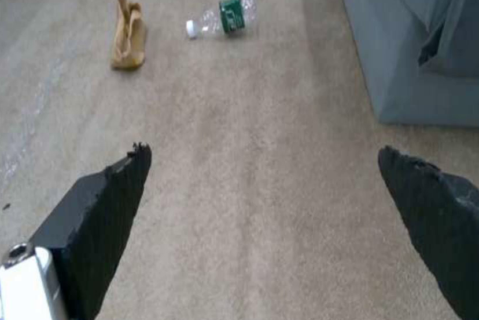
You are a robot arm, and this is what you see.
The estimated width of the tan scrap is 7.3 centimeters.
